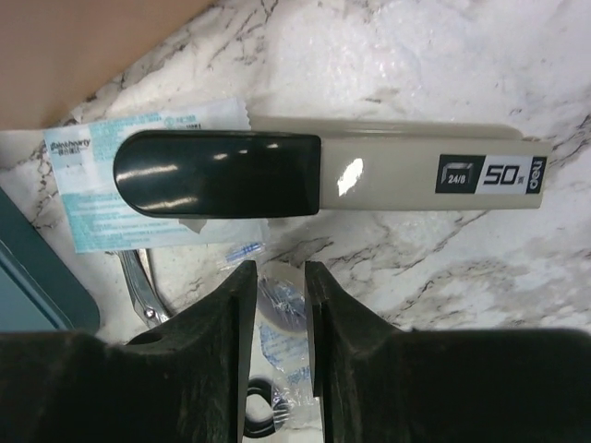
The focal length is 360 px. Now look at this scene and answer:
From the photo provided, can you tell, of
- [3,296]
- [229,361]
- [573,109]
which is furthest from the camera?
[3,296]

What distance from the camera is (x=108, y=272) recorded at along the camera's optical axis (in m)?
0.18

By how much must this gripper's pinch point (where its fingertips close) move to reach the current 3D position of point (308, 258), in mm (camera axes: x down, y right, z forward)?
(-1, 12, 24)

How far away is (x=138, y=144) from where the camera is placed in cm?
10.5

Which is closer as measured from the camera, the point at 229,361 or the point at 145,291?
the point at 229,361

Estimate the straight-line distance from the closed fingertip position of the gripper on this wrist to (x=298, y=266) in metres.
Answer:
0.03

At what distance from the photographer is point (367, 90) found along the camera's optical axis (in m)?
0.15

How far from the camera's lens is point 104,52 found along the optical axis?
0.14 metres

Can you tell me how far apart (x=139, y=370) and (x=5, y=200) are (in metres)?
0.18

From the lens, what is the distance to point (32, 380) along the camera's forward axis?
0.103ft

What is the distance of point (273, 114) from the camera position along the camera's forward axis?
15.8cm

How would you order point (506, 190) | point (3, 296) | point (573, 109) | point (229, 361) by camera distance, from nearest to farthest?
point (229, 361) < point (506, 190) < point (573, 109) < point (3, 296)

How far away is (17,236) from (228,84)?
12.2 centimetres

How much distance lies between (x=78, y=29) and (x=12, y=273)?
0.11 meters

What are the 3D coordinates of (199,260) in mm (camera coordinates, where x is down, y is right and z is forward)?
(18, -48, 178)

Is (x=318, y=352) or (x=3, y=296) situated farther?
(x=3, y=296)

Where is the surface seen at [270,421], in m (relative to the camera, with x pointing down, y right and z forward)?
(0.108, -0.015, 0.197)

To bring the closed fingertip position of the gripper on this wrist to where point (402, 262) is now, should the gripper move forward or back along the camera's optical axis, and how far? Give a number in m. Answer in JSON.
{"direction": "forward", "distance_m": 0.020}

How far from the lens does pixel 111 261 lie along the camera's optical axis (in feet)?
0.60

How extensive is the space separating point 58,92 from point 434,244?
6.75 inches

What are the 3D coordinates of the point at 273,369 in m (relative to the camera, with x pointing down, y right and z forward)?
(0.076, -0.012, 0.189)

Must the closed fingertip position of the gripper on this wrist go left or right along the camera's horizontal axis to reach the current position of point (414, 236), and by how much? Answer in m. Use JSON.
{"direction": "right", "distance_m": 0.060}

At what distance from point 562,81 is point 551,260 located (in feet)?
0.25

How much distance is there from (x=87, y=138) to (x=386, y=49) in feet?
0.44

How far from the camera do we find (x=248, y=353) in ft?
0.39

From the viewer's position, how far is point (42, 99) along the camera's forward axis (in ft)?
0.47

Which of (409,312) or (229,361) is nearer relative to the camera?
(229,361)
